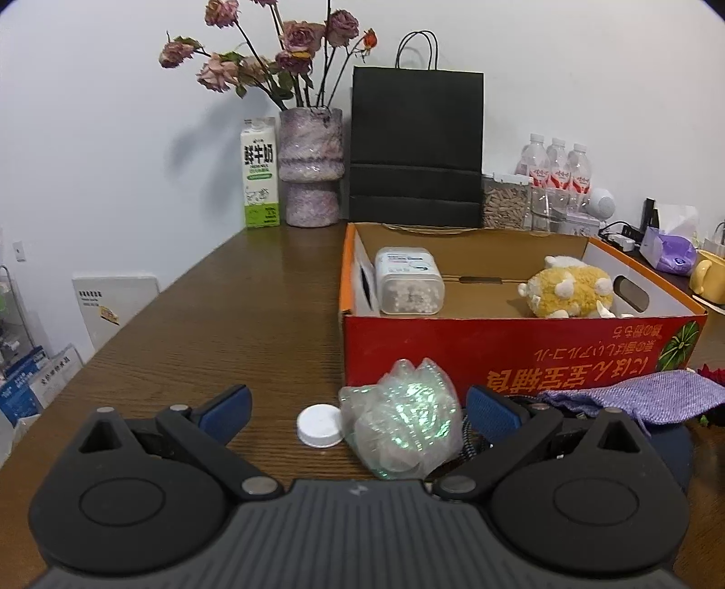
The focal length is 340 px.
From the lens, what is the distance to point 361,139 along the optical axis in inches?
22.88

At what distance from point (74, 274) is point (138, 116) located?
616 millimetres

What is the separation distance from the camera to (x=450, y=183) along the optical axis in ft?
1.966

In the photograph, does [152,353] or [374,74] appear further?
[374,74]

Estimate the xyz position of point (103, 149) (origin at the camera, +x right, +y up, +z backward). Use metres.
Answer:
(-0.744, 0.445, -0.686)

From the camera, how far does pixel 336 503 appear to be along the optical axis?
0.177ft

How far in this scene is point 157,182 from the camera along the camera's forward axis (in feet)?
2.410

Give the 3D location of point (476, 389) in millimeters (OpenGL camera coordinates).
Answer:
(47, -35, -130)

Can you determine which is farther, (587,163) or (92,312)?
(92,312)

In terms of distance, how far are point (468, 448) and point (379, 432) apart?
5.5 centimetres

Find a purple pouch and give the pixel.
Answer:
(635, 393)

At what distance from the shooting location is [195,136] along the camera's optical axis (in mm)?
682

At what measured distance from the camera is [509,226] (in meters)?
0.636

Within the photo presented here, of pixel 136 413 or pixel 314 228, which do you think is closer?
pixel 136 413

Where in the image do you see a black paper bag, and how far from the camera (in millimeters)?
(417,145), 579 millimeters

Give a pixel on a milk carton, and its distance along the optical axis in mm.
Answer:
(260,175), 629 mm

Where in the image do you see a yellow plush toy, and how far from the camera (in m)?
[568, 292], 0.281 m

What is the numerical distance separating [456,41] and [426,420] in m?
0.776

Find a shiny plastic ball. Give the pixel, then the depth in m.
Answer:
[401,428], 0.145 m

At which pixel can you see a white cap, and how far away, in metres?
(320,424), 0.190 metres

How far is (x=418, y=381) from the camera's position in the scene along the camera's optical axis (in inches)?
6.21

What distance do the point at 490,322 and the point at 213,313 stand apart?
278 mm

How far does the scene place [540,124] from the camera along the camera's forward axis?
2.050 feet
